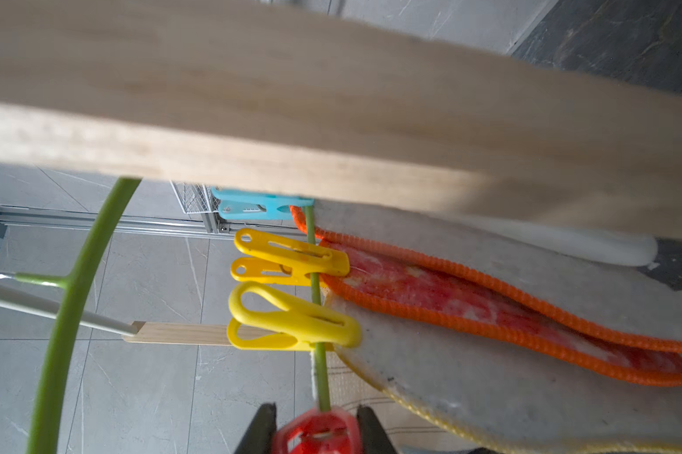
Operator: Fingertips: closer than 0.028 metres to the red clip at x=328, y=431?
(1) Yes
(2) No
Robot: (1) Yes
